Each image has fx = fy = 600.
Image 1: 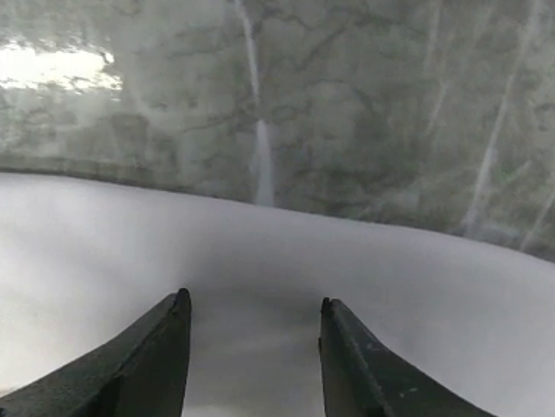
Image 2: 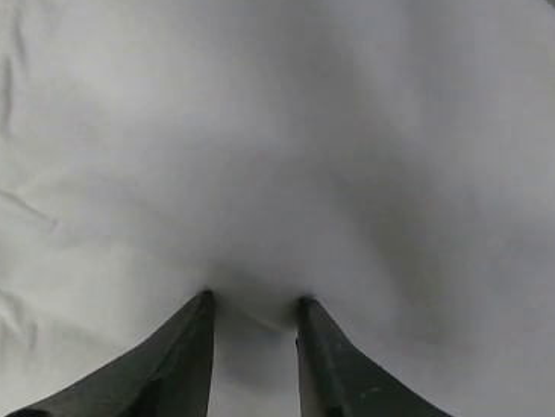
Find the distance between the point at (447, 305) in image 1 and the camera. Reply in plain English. The camera is 15.9cm from the point at (447, 305) in image 1.
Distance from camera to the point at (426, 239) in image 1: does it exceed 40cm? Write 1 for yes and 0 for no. 0
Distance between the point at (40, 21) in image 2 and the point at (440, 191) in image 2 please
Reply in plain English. 10.3cm
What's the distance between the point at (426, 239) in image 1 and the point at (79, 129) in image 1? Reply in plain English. Just about 9.1cm.
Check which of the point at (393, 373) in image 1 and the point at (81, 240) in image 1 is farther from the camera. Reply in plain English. Looks like the point at (81, 240) in image 1.
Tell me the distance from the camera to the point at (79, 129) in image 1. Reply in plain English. The camera is 14.4cm from the point at (79, 129) in image 1.
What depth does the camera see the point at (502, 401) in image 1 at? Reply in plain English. 16.9cm from the camera.
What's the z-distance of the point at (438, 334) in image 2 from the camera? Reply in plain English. The depth is 15.9cm.
